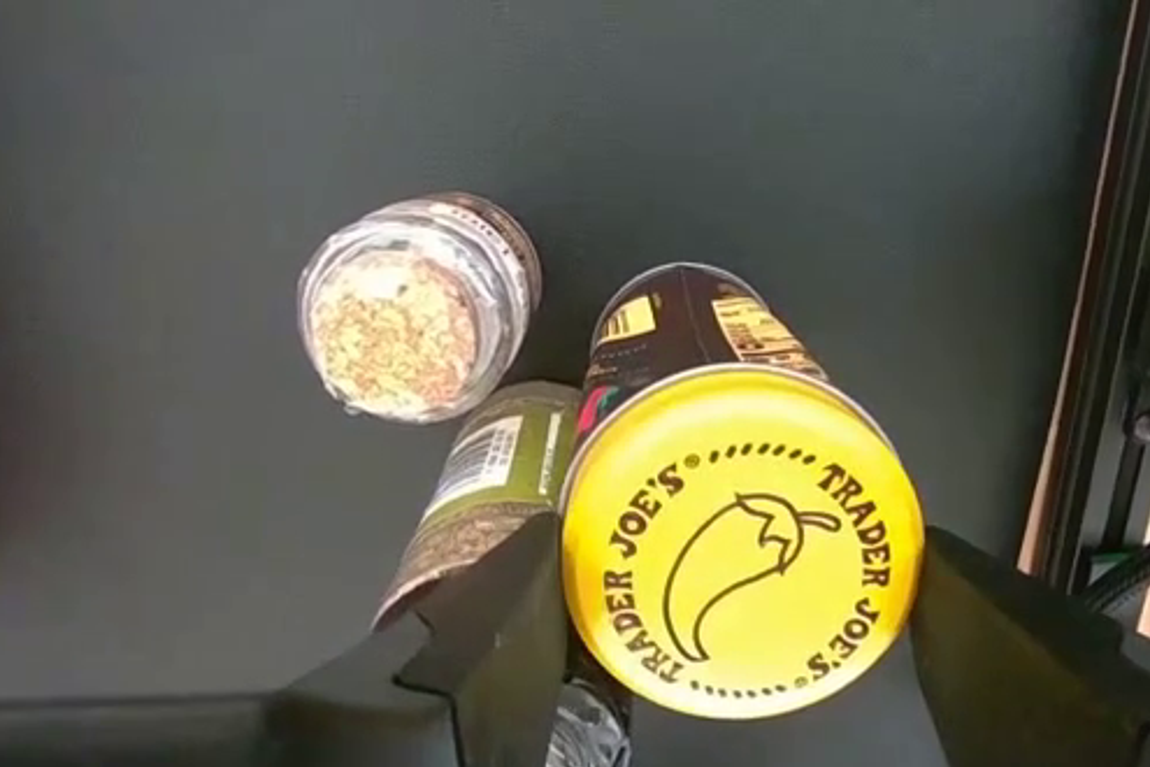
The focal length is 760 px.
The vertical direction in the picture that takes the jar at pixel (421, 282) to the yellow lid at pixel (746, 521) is down.
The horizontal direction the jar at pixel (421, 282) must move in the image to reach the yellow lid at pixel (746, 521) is right.
